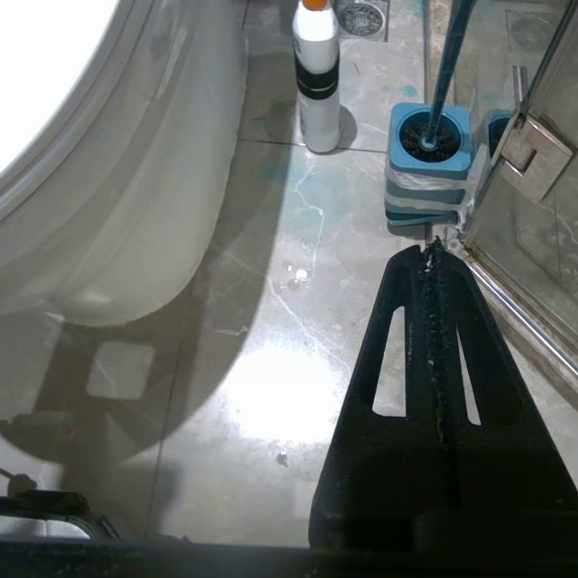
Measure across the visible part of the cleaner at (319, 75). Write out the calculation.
True span ≈ 5.4 cm
Endpoints: (296, 76), (338, 75)
Span in pixels = √((338 − 296)² + (76 − 75)²) = 42 px
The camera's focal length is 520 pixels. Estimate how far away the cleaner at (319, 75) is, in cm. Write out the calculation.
Distance = focal length × true span / span in pixels = 520 × 5.4 / 42 = 66.9 cm
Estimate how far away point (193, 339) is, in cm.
71.3
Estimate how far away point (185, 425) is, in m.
0.674
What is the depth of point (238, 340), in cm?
71.3
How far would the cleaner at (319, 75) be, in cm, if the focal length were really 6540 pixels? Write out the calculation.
Distance = focal length × true span / span in pixels = 6540 × 5.4 / 42 = 840.9 cm
